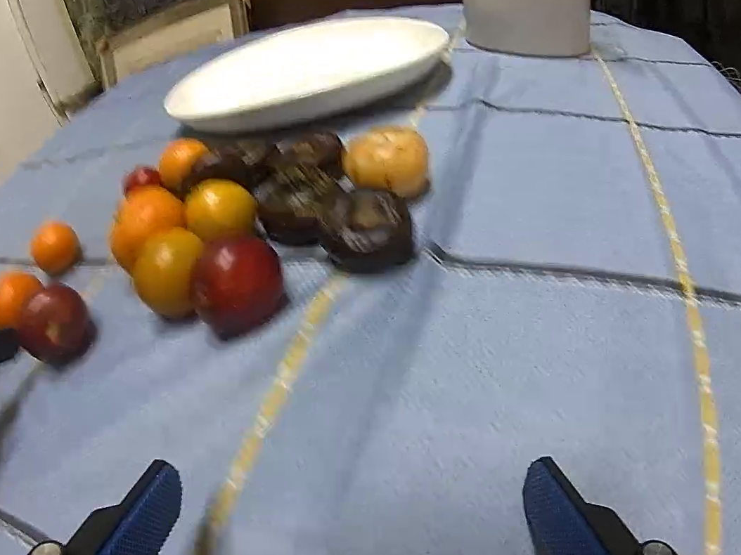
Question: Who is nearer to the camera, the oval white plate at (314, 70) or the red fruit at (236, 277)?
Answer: The red fruit is closer to the camera.

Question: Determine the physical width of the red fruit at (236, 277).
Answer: Somewhere near 3.6 cm.

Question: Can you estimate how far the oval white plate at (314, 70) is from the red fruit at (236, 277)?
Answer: My estimate is 32.2 cm.

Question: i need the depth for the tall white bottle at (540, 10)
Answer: Close to 29.2 cm.

